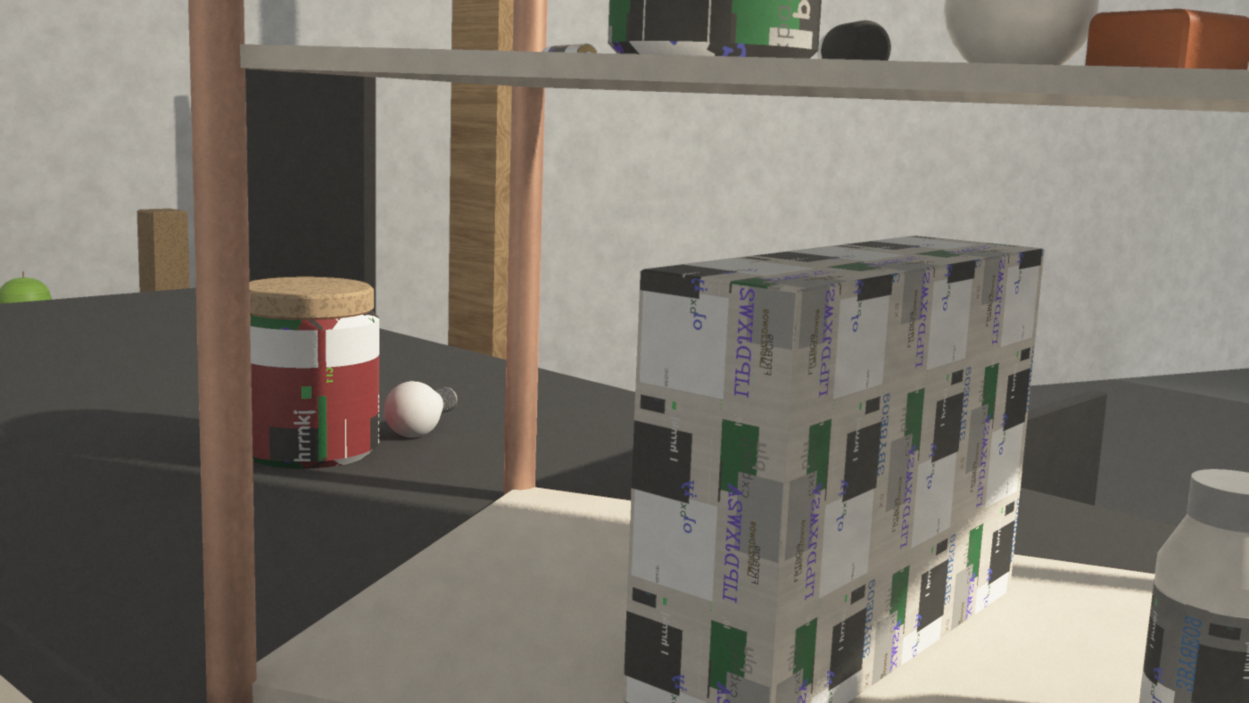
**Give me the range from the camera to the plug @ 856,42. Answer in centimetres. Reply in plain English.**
It's 50.6cm away.

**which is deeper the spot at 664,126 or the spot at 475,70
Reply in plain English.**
The spot at 664,126 is the more distant one.

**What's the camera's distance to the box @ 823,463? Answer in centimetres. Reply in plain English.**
Depth: 42.3cm.

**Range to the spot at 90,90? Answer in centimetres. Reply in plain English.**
About 318.8cm from the camera.

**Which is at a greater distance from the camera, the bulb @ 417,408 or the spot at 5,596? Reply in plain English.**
The bulb @ 417,408 lies farther out.

